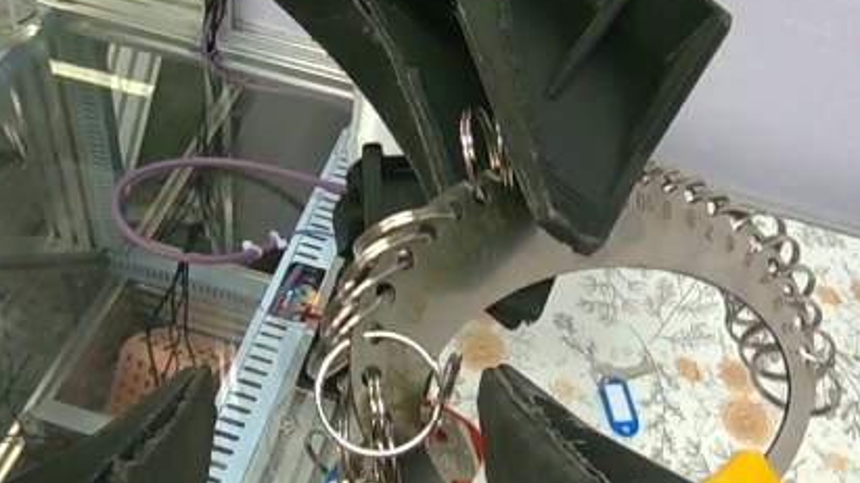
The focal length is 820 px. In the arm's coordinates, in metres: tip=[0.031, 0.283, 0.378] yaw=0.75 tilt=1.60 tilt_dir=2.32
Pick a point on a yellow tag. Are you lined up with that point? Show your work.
Yellow tag: at (748, 479)
Where the gripper would land if it went straight down: (348, 381)
Error right in the image ≈ 0.093 m
Error up in the image ≈ 0.002 m
Image right, in the arm's axes = (cos(yaw), sin(yaw)) = (cos(0.75), sin(0.75)) = (0.732, 0.682)
Image up, in the arm's axes = (-sin(yaw), cos(yaw)) = (-0.682, 0.732)
Move = error right · image right + error up · image up = 0.093 · (0.732, 0.682) + 0.002 · (-0.682, 0.732) = (0.067, 0.065) m
New position = tip + move = (0.031, 0.283) + (0.067, 0.065) = (0.098, 0.348) m
Distance to move = √(0.067² + 0.065²) = 0.093 m
Lined up (within 0.02 m)? 0.093 ≥ 0.02, so no
